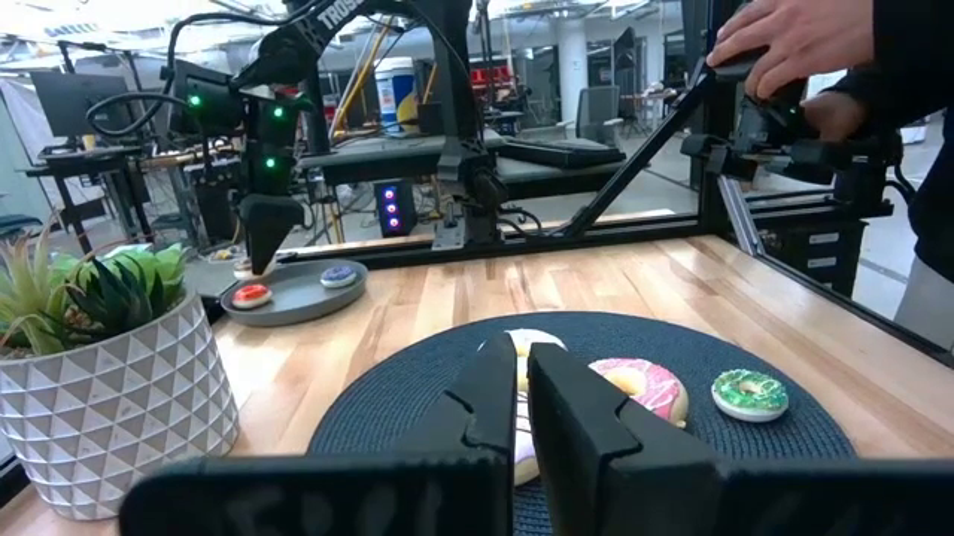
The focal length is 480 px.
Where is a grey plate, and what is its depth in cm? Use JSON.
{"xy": [289, 285], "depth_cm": 70.4}
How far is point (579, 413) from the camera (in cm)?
7.0
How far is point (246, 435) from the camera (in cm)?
40.6
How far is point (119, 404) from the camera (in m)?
0.311
